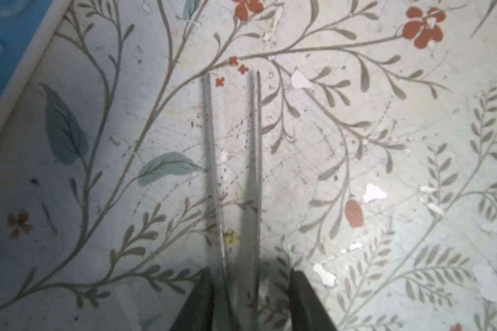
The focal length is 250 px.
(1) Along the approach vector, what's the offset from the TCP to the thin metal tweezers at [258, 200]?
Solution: About 1.9 centimeters, forward only.
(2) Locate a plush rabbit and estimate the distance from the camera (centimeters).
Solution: No plush rabbit in view, so I can't say.
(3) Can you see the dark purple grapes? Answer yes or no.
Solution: No.
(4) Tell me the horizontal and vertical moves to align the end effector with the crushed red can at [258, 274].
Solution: No crushed red can in view, so I can't say.
